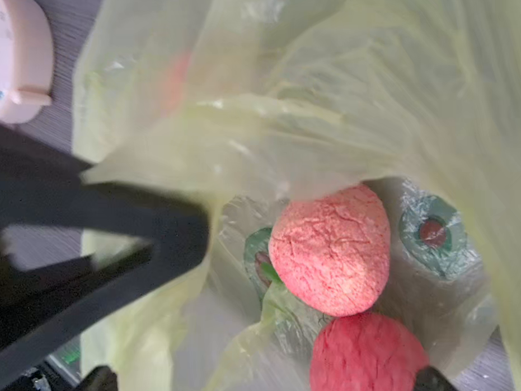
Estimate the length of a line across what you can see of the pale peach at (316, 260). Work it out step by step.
Physical size ~ 5.6 cm
Opposite edges: (276, 271), (390, 241)
Size in pixels = sqrt((390 - 276)**2 + (271 - 241)**2) = 118 px
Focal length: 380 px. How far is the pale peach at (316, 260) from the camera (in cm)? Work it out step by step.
Depth = focal length * physical size / size in pixels = 380 * 5.6 / 118 = 18.0 cm
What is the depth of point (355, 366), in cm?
17.1
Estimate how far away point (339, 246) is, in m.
0.17
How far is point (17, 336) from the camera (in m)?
0.09
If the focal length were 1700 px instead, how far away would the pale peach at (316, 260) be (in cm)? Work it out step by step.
Depth = focal length * physical size / size in pixels = 1700 * 5.6 / 118 = 80.7 cm
